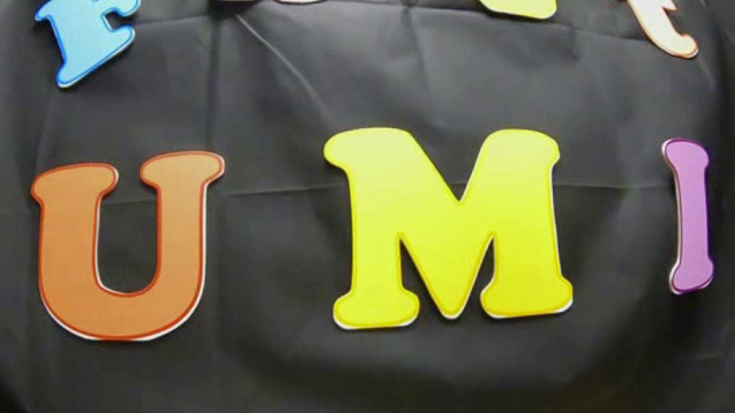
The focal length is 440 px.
Q: depth of the point at 167,363
Tell me briefly.
A: About 0.467 m from the camera.
Q: The point at 302,342 further away than the point at 434,27? Write 1 for yes and 0 for no.
A: 0
Q: From the camera, how far is the point at 150,128? Answer in a sentence.
A: I'd say 0.515 m.
Q: Please tell me the depth of the point at 414,354 as seen from the camera. Tell me briefly.
A: Estimated at 0.517 m.
Q: How much distance lies between the point at 220,331 and the point at 414,354, point to point? Tell me briefly.
A: About 0.249 m, straight-line.
Q: For this image, determine the depth of the point at 231,397. Tell me briefly.
A: Roughly 0.473 m from the viewpoint.
